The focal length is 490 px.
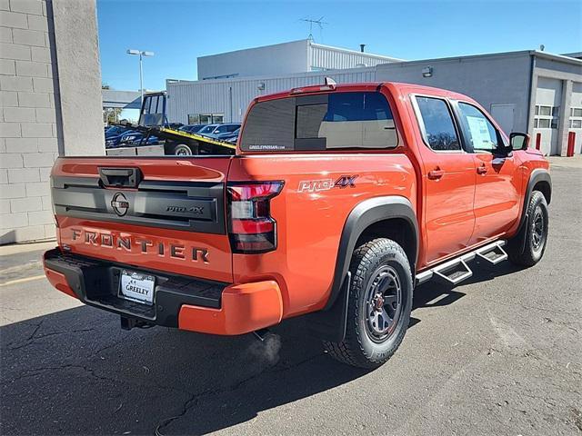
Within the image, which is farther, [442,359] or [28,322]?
[28,322]

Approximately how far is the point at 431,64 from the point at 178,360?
73.0 feet

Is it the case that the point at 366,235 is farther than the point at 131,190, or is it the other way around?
the point at 366,235

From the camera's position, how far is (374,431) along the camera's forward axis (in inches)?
110

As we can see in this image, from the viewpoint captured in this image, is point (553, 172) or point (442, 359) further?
point (553, 172)

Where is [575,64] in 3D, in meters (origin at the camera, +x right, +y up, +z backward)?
(14.63, 7.89, -25.31)

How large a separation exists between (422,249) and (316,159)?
1.52 meters

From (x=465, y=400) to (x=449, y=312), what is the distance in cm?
162

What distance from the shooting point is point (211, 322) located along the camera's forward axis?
2676mm

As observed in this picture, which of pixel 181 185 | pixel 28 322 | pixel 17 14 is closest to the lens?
pixel 181 185

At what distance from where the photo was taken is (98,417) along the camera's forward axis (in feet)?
9.72

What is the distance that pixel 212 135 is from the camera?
2239 centimetres

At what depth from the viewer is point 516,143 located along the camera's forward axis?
5488 millimetres

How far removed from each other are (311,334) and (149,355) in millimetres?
1363

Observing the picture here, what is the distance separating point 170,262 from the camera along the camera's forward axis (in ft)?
9.59

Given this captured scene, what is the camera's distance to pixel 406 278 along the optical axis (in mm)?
3697

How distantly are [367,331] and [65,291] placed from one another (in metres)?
2.14

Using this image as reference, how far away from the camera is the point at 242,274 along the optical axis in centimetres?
265

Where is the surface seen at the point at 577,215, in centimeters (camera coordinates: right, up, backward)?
(575, 5, -986)

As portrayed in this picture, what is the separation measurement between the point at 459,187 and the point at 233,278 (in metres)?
2.52

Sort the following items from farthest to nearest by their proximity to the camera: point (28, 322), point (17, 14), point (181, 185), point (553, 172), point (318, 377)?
1. point (553, 172)
2. point (17, 14)
3. point (28, 322)
4. point (318, 377)
5. point (181, 185)

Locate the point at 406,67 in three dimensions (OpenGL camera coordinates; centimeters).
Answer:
(562, 729, -2381)

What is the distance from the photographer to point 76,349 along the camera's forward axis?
3.91 meters
